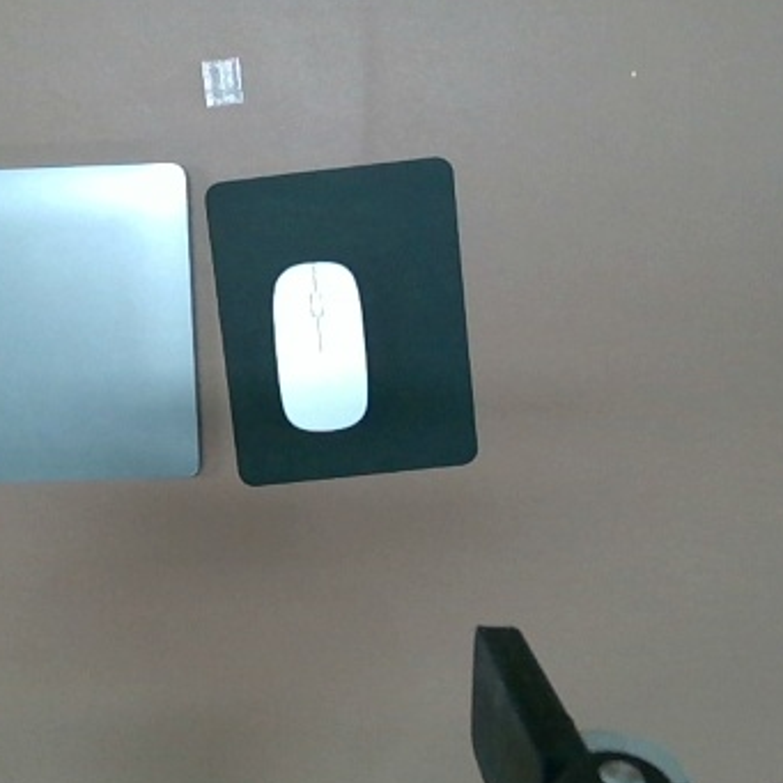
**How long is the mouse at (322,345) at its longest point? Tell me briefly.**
The longest side of the mouse at (322,345) is approximately 116 millimeters.

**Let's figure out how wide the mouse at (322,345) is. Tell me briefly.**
Side to side, the width of the mouse at (322,345) is about 58 millimeters.

